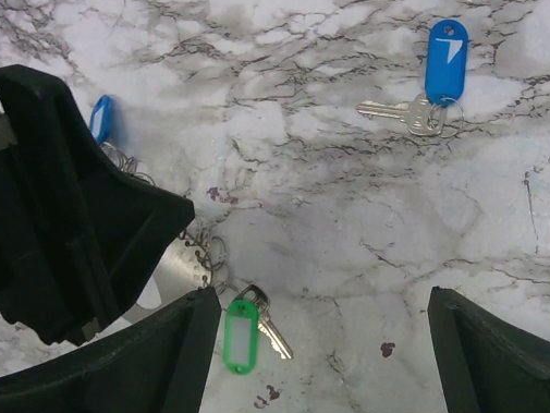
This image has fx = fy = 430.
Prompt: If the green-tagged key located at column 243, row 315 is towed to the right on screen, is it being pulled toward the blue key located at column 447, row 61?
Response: Yes

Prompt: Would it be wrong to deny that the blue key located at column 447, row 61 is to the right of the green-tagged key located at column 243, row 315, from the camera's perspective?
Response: Yes

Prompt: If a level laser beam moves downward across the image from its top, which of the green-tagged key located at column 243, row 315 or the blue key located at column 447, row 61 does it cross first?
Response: The blue key

